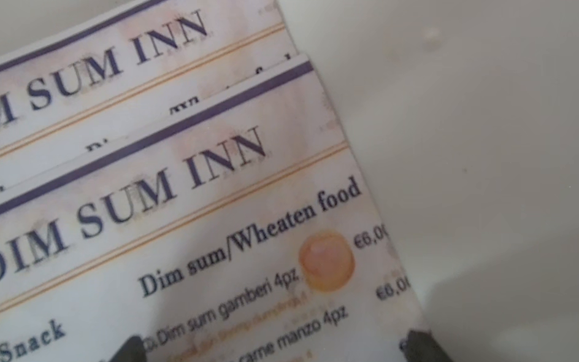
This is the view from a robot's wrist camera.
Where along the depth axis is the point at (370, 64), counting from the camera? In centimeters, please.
10.1 centimeters
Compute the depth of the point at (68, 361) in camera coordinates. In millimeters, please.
104 millimeters
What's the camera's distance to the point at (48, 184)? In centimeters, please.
10.3 centimeters
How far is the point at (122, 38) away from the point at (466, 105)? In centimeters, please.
8.6 centimeters
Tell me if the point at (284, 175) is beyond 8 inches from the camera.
no
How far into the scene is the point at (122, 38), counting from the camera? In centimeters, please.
10.3 centimeters
